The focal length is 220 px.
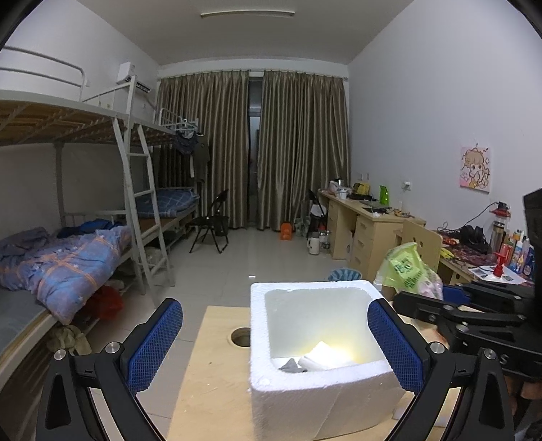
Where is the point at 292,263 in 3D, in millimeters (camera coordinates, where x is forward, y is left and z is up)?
(2449, -236, -486)

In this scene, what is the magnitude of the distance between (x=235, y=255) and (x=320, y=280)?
1052mm

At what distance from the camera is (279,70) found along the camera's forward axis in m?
3.112

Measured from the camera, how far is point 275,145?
335.6cm

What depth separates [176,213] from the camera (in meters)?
2.689

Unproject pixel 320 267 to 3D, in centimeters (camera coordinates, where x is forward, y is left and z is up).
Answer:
(237.8, -55.3, -51.3)

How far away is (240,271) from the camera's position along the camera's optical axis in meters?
2.215

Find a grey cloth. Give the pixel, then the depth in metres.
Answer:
[290, 365], 0.277 metres

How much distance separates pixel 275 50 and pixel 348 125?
1796 millimetres

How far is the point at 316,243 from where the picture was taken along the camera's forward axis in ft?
8.898

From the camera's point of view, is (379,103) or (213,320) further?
(379,103)

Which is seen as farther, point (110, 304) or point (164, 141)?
point (164, 141)

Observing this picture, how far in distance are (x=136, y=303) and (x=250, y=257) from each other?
1426 millimetres

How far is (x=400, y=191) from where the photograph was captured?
2.026 meters

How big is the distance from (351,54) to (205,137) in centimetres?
277.9

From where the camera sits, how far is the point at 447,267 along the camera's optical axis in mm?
807

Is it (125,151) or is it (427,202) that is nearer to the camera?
(125,151)

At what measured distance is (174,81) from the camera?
304.9cm
